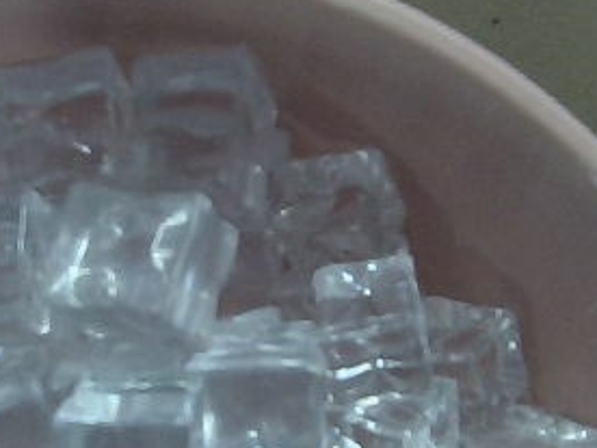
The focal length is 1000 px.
Next, the distance between the point at (3, 150) and the point at (269, 172). (Unit: metres)
=> 0.045 metres
Determine whether the point at (362, 135) is positioned at a distance of less than 0.1 metres from the camera. Yes or no?
=> no
Checking: how far is the point at (202, 226) from my camera right now in metres?
=> 0.157 metres
Looking at this photo, what's the depth of the point at (544, 271) in metres?
=> 0.164 metres
Depth reading at the point at (3, 150) in metres?
=> 0.164 metres
Distance from camera to the point at (150, 206): does it exceed 0.29 metres? Yes or no?
=> no
